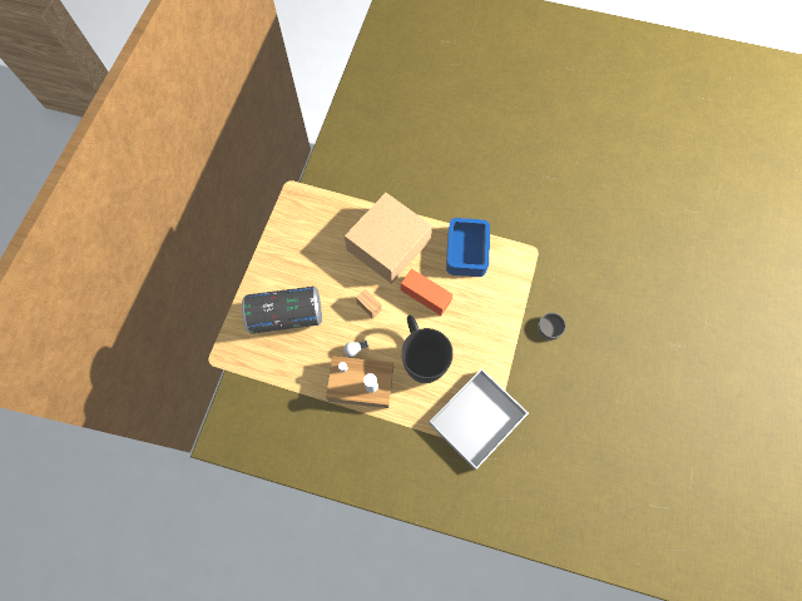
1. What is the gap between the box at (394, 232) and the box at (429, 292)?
0.7 inches
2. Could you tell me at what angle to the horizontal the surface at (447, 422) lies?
0 degrees
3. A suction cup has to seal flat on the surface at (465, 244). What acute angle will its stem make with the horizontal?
90 degrees
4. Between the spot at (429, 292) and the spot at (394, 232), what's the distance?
4.7 inches
